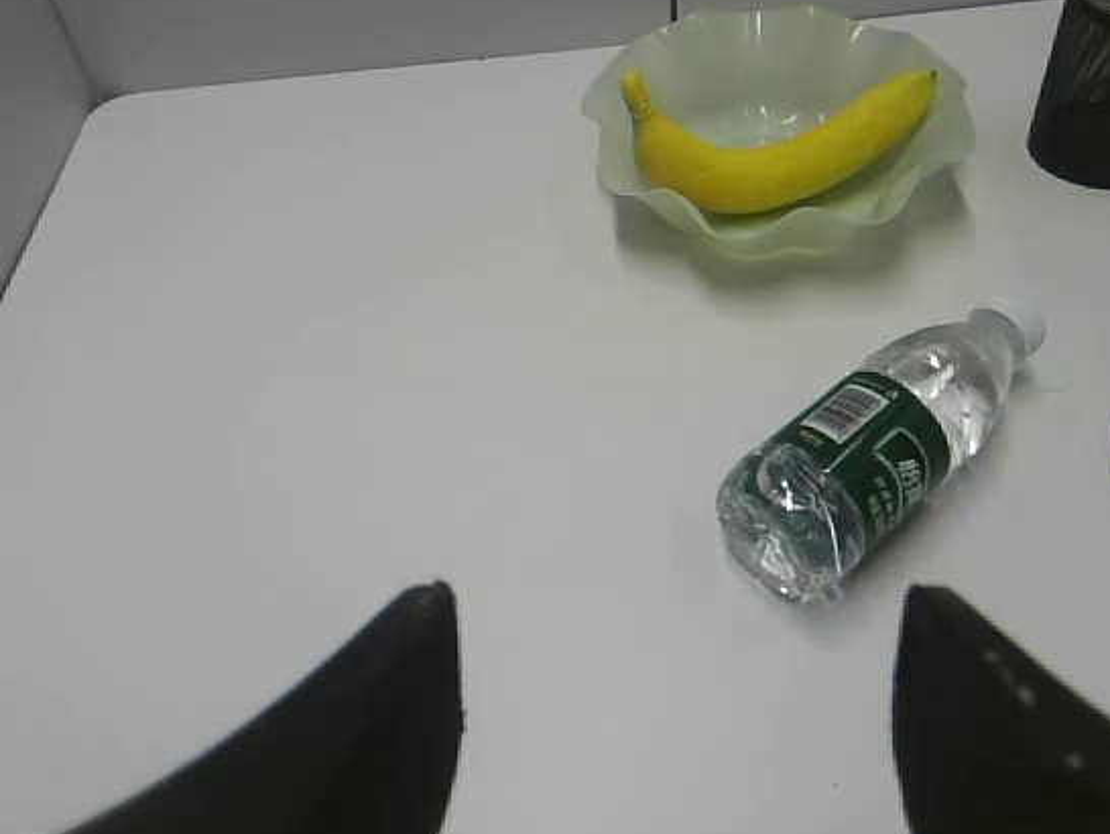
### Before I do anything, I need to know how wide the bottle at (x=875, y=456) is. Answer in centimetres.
5.7cm wide.

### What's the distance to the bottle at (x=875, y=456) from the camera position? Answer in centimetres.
The depth is 37.6cm.

